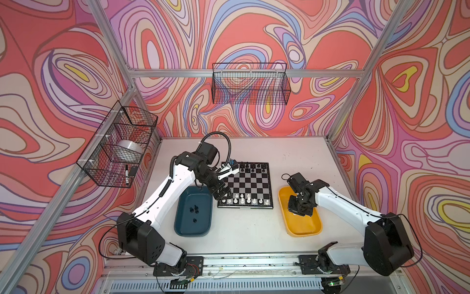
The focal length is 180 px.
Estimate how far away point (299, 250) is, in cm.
79.7
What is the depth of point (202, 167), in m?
0.559
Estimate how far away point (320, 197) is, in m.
0.586
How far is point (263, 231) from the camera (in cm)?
84.5
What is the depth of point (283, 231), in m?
0.844
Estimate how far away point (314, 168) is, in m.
1.087
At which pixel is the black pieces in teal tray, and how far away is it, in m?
(196, 209), 0.892 m
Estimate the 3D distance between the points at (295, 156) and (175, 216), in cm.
77.4
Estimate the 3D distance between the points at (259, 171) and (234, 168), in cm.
37.1
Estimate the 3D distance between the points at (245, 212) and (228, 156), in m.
0.373
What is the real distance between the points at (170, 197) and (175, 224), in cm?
40.2
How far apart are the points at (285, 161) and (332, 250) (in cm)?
57.6
